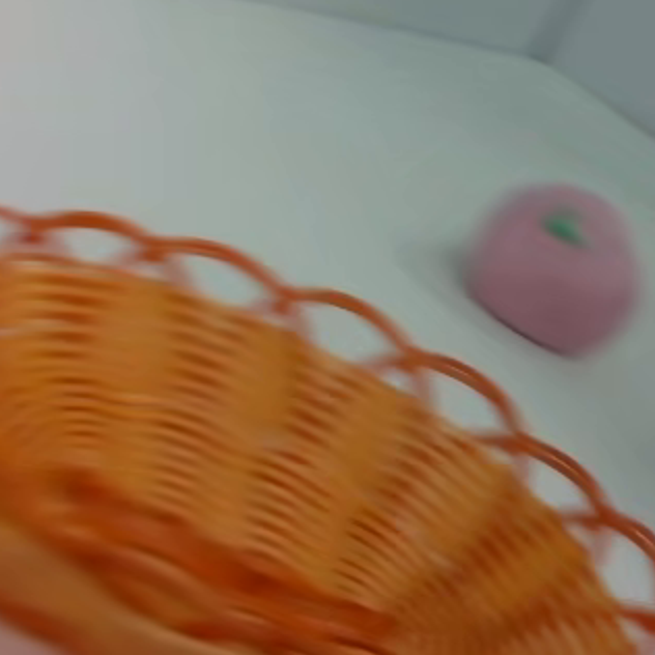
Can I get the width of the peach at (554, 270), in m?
0.064 m
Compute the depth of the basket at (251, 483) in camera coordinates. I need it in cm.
27.6 cm.
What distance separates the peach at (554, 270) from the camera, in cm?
43.4 cm.
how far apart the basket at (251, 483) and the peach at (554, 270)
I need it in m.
approx 0.185 m
